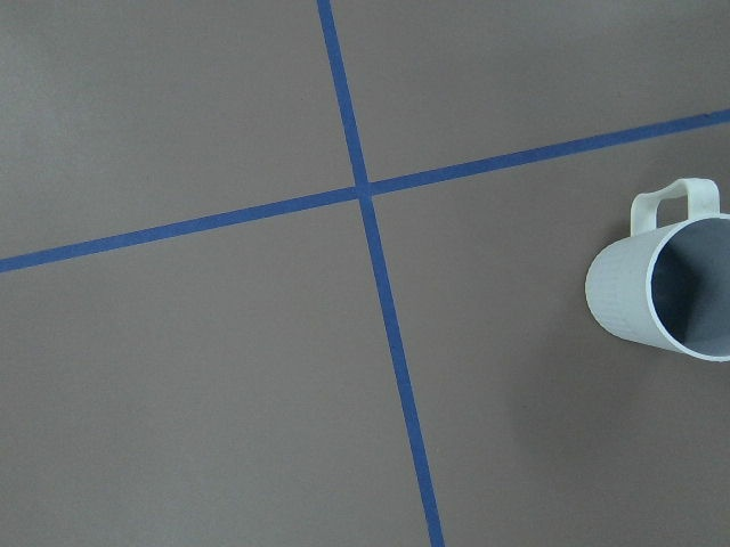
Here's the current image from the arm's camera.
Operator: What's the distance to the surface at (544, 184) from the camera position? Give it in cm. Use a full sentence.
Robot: Relative to the camera, the surface at (544, 184) sits at a depth of 40.2 centimetres.
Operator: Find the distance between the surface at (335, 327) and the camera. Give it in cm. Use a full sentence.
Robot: The z-distance from the camera to the surface at (335, 327) is 40.1 centimetres.
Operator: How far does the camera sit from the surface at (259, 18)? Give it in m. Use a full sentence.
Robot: The depth of the surface at (259, 18) is 0.409 metres.
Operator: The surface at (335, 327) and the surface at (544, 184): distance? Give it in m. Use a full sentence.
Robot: The actual distance between the surface at (335, 327) and the surface at (544, 184) is close to 0.192 metres.
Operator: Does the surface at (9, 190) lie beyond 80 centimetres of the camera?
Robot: No
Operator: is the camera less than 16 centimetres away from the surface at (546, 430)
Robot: No
